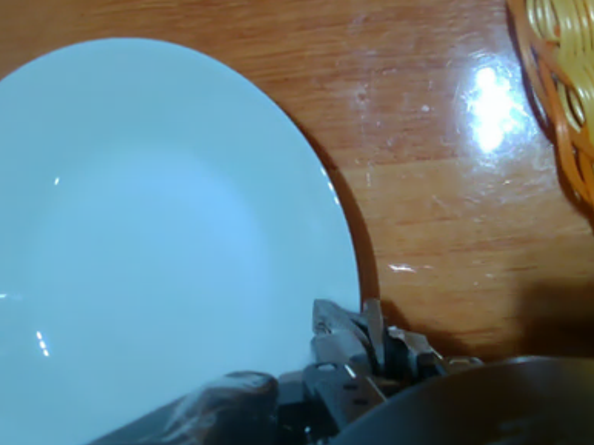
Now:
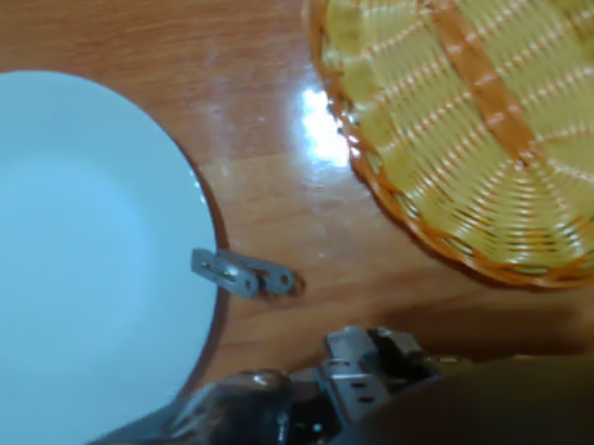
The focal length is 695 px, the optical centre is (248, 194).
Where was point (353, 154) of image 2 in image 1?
[566, 167]
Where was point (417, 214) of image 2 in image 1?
out of view
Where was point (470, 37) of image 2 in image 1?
out of view
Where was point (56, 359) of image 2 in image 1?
[137, 404]
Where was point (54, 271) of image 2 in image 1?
[141, 293]
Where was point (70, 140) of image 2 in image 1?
[166, 128]
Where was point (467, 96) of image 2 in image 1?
out of view
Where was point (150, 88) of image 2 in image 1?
[272, 62]
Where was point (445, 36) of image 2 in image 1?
out of view
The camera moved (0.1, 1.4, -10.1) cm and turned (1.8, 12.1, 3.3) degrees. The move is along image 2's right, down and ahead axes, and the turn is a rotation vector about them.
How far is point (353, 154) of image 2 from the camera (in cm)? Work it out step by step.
In image 1: (566, 167)
Lens distortion: small
With the camera's turn undone = (566, 167) rotated by (-1.8, -12.1, -3.3) degrees = (400, 177)
Disparity in x = 400 - 353 = 47 px
Pixels from centre = 400 - 248 = 152 px
Depth = (focal length * move right - pixels from centre * move ahead) / disparity = (695 * 0.1 - 152 * (-10.1)) / 47 = (69.5 - (-1535.2)) / 47 = 1604.7 / 47 = 34.1 cm
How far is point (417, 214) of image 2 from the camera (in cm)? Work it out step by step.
In image 1: out of view, so can't triangulate
Depth by eye: about 33.5 cm
